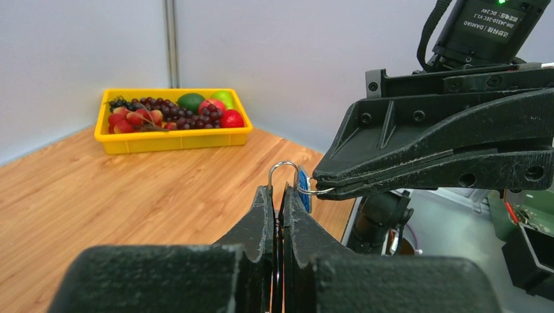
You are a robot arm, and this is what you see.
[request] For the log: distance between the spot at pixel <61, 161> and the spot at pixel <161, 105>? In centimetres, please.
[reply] 27.5 cm
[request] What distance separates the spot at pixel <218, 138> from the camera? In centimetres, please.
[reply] 74.4 cm
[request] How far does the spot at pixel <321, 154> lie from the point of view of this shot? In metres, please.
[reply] 0.828 m
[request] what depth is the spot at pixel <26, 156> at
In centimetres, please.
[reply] 62.9 cm
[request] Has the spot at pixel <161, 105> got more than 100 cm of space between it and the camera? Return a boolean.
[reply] false
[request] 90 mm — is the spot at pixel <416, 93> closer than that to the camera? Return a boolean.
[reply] false
